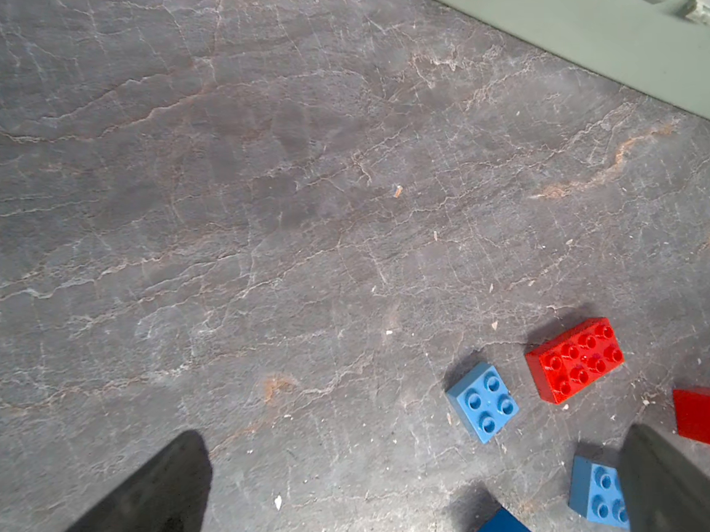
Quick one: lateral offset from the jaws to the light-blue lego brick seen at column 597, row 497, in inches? Right: 4.8 in
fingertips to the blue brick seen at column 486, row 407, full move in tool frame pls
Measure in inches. Right: 1.9 in / down: 4.8 in / forward: 4.6 in
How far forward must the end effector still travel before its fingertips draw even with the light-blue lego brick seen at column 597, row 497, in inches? 4.0 in
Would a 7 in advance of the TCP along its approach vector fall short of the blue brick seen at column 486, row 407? No
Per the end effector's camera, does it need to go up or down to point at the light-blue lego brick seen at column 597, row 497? Down
